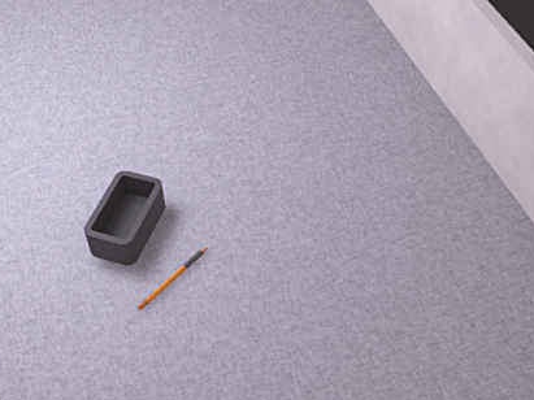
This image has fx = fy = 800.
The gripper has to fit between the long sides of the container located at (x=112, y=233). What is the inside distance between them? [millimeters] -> 52
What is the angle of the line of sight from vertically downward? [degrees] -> 41
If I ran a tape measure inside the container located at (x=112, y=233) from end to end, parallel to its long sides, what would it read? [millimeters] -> 104
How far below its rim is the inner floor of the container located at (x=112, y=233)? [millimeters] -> 38
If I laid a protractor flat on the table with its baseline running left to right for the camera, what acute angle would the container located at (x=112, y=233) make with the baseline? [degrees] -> 72
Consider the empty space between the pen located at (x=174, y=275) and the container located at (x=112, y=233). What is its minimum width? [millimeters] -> 54
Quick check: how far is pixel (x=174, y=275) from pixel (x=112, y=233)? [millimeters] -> 116
